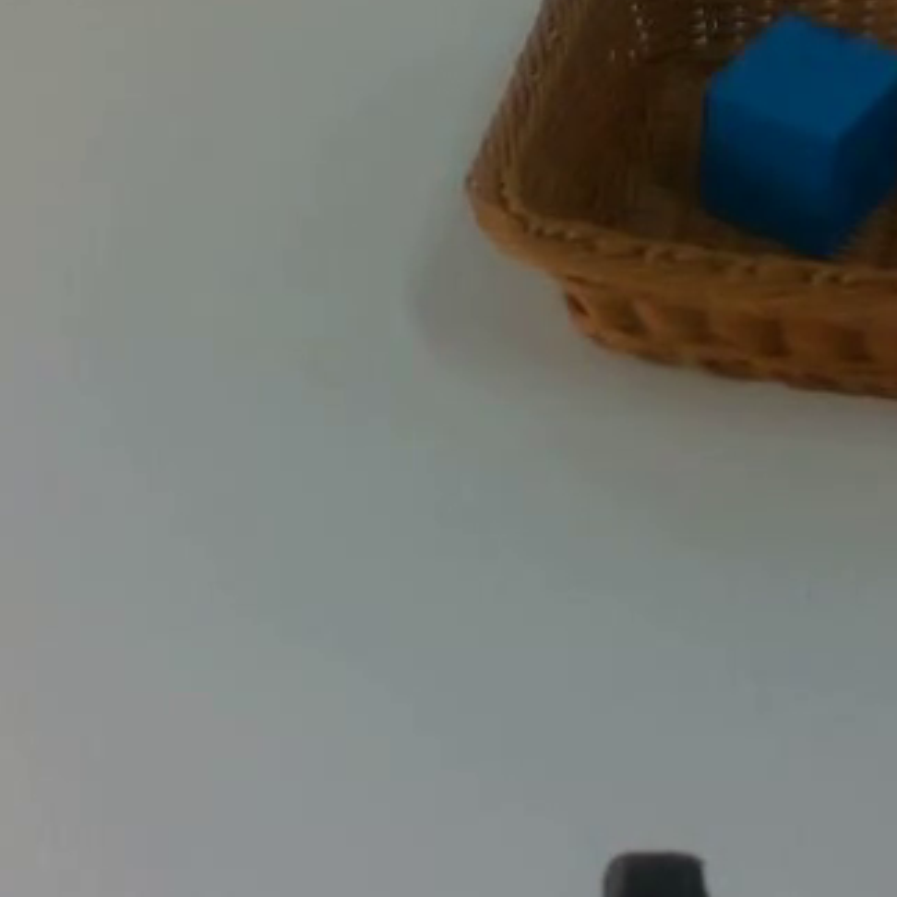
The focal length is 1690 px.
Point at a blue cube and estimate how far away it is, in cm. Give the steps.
Pixel: (809, 109)
Edges: (767, 234), (840, 33)
Apparent size = sqrt((840 - 767)^2 + (234 - 33)^2) = 214 px
Actual size: about 6.7 cm
Distance from the camera = focal length * actual size / apparent size = 1690 * 6.7 / 214 = 52.9 cm
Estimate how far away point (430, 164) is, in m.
0.625
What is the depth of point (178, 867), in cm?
44.6
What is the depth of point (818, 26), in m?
0.556
